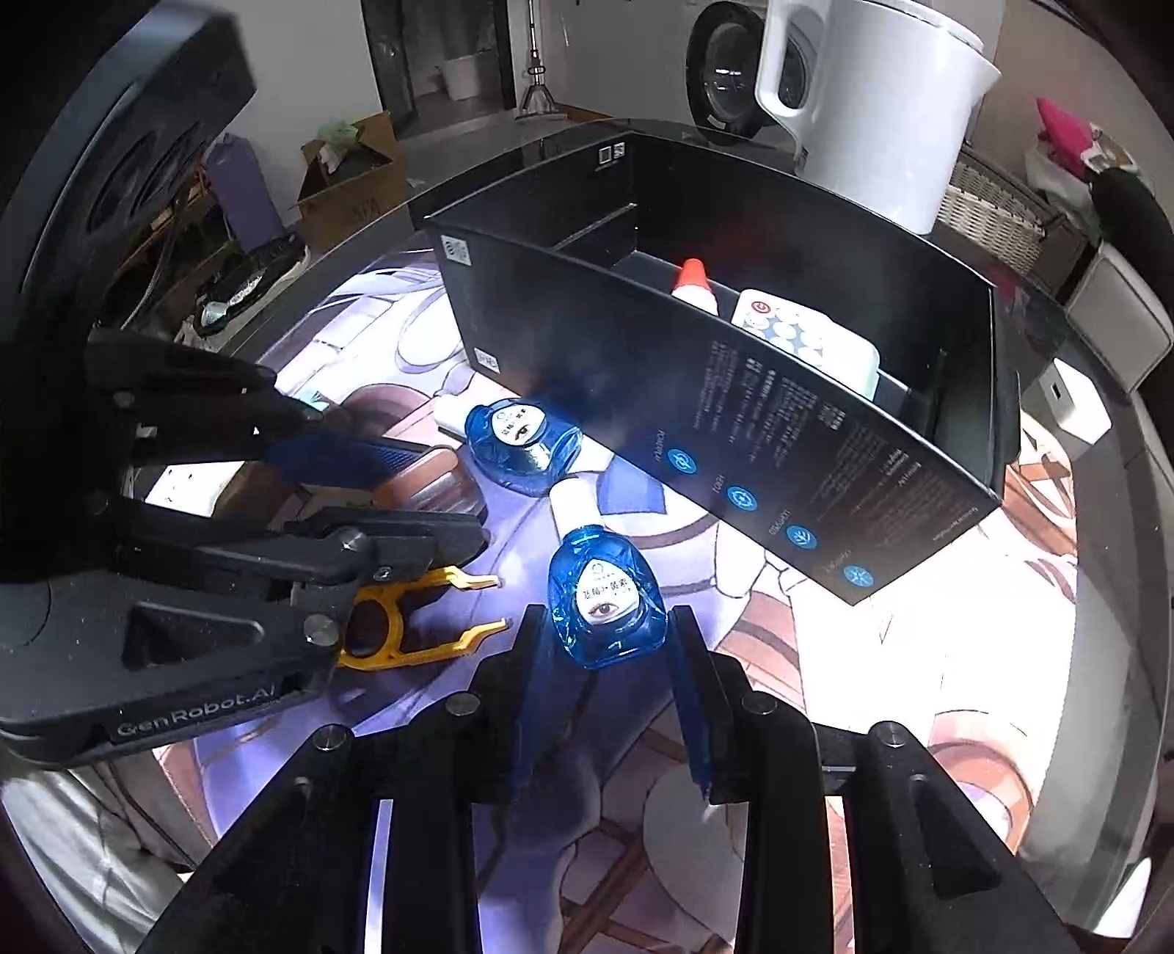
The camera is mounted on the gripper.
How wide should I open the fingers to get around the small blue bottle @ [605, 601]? Roughly 2.7 centimeters.
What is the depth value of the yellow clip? Roughly 12.0 centimeters.
